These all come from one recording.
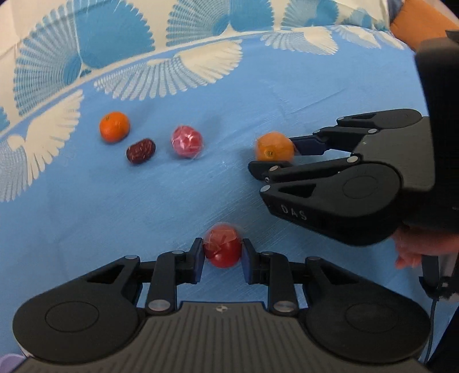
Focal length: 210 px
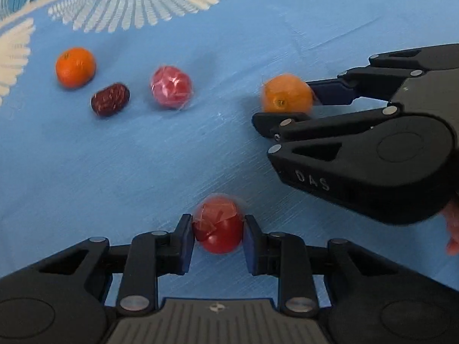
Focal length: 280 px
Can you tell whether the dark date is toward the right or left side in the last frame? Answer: left
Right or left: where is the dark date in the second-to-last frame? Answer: left
